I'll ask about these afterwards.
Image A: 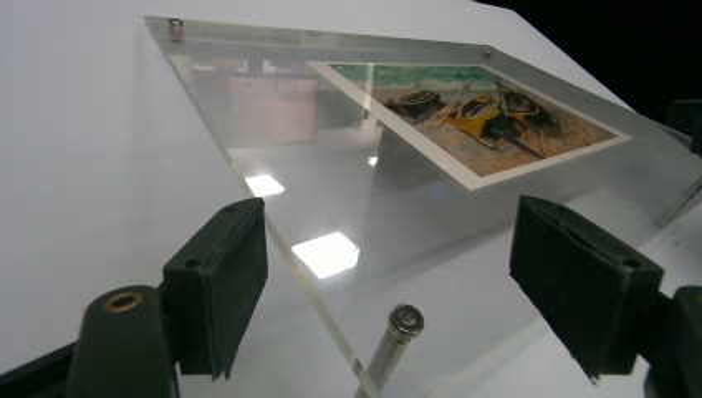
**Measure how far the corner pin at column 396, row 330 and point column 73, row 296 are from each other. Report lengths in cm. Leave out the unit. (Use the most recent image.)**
11.6

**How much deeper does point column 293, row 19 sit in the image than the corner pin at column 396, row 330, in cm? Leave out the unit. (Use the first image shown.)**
22.3

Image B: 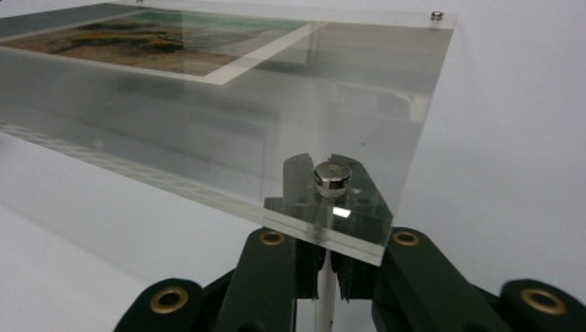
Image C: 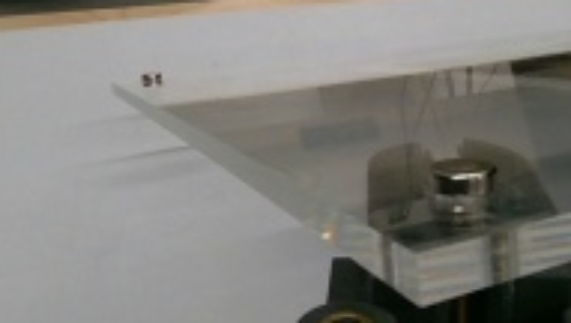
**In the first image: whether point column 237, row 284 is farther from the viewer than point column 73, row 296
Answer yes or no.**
No.

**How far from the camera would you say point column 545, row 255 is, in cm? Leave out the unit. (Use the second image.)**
12.5

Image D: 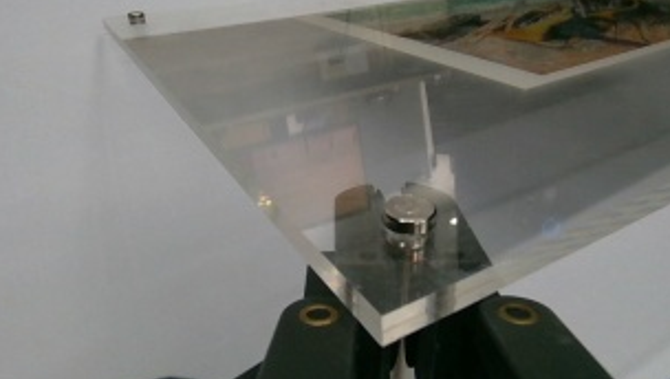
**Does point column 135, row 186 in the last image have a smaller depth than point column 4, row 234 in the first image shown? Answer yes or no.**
No.

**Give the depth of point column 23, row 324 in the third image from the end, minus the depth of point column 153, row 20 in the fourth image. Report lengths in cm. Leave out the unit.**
-11.7

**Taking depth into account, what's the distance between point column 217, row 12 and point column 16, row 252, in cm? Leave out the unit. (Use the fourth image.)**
17.3

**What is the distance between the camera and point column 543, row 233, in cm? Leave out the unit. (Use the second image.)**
13.1

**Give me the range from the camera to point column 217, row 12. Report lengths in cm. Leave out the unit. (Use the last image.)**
27.3

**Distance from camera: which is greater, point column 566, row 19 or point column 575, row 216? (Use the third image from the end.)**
point column 566, row 19

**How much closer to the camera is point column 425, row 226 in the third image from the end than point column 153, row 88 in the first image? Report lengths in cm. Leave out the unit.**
5.4

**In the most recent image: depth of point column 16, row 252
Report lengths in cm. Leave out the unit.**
15.3

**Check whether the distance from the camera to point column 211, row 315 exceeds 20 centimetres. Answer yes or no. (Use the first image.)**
No.

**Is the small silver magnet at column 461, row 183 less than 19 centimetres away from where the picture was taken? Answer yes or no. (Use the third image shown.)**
Yes.

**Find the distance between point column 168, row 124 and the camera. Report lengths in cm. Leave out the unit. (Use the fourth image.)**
20.6

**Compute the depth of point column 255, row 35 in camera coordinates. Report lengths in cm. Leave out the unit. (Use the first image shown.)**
25.9

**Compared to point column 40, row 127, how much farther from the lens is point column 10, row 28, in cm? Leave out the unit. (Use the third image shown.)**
7.1

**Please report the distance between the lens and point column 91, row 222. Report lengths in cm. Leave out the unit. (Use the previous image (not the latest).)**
26.7

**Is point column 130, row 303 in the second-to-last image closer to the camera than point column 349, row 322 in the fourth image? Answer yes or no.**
No.

